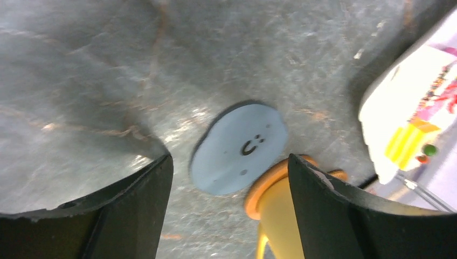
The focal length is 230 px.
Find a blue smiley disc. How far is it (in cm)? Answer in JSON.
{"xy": [240, 148], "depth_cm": 17.8}
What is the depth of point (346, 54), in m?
0.173
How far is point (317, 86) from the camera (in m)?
0.178
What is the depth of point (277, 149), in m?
0.203
